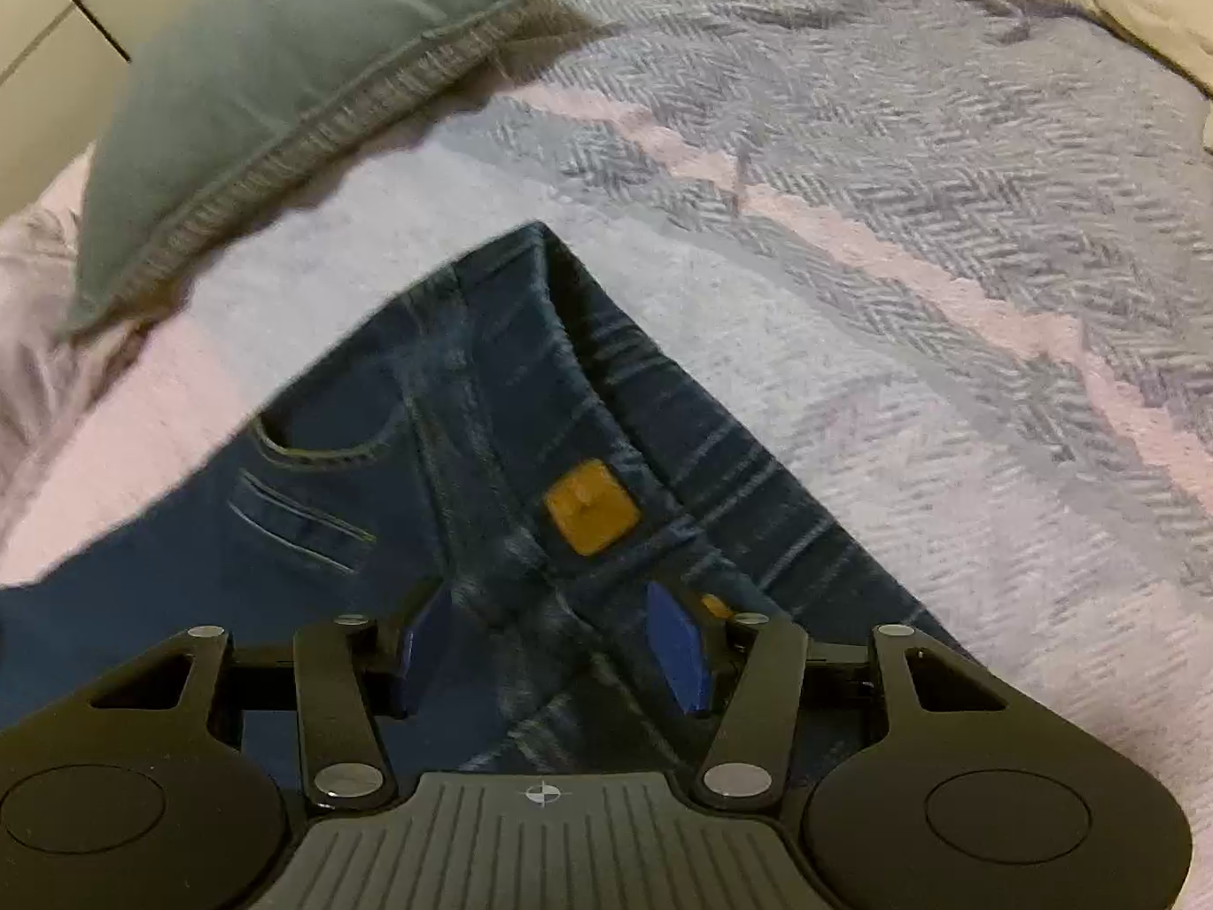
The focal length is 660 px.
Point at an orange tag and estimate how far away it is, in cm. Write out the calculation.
Pixel: (589, 506)
Opposite edges: (559, 533), (620, 484)
Size in pixels = sqrt((620 - 559)^2 + (533 - 484)^2) = 78 px
Real size: about 2.7 cm
Depth = focal length * real size / size in pixels = 660 * 2.7 / 78 = 22.8 cm
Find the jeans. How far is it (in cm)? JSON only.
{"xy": [473, 473], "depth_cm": 25.0}
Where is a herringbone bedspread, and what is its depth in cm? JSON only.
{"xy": [855, 217], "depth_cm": 24.2}
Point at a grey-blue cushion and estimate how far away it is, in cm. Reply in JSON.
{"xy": [306, 83], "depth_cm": 33.9}
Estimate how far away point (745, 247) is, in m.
0.254
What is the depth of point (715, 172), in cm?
27.8
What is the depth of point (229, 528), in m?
0.295
